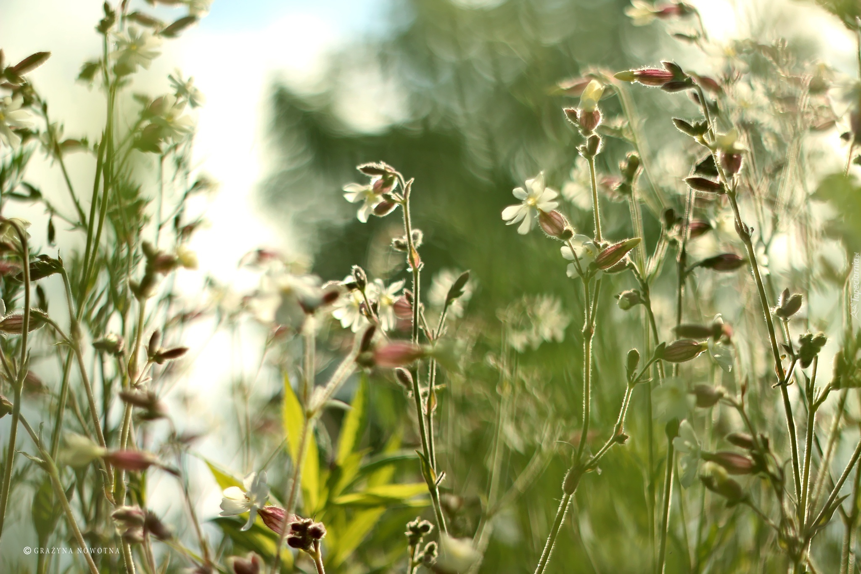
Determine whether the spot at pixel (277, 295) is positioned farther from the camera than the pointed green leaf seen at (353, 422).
No.
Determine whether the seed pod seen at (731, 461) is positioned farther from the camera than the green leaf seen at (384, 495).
No.
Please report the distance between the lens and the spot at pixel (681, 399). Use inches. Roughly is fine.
9 inches.
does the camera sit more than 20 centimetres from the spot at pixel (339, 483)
Yes.
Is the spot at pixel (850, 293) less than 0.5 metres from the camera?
Yes.
